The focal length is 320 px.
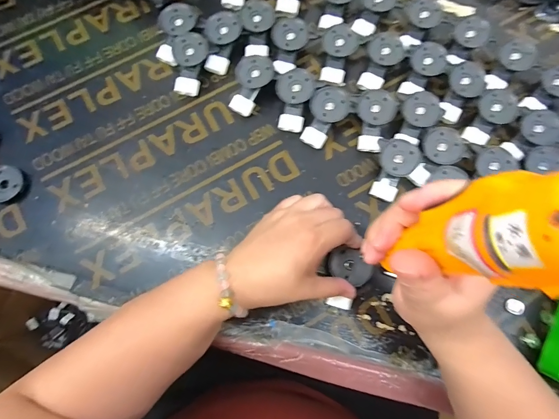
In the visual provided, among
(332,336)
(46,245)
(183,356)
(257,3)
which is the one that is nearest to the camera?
(183,356)

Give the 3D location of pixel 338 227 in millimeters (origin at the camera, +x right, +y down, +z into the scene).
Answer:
(55, 17, 293)

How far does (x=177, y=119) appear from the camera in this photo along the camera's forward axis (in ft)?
1.321

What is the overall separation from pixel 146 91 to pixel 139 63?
0.040m

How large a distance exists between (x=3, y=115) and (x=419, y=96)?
0.492m

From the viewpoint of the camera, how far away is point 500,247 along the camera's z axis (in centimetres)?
11.3

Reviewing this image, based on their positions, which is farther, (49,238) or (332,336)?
(49,238)

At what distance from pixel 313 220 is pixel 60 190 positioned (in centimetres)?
29.9

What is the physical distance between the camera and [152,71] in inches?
16.40

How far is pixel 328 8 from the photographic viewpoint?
0.419 metres

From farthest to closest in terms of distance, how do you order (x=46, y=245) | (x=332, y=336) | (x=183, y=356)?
(x=46, y=245) → (x=332, y=336) → (x=183, y=356)

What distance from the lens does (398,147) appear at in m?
0.352

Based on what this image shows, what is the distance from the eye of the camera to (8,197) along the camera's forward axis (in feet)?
1.252

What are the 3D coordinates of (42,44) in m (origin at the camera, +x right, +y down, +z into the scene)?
(-0.297, -0.208, 0.431)

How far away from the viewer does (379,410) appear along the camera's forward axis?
48.1 cm

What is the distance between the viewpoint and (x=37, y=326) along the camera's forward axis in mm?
739

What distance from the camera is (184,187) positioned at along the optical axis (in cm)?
38.3

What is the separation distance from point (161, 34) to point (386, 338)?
1.499 feet

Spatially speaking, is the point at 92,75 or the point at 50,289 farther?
the point at 92,75

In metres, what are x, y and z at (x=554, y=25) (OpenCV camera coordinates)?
(0.362, -0.241, 0.414)

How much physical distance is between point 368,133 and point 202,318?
26.9 centimetres

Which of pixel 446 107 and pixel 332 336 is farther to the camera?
pixel 446 107

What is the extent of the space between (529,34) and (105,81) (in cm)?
54.8
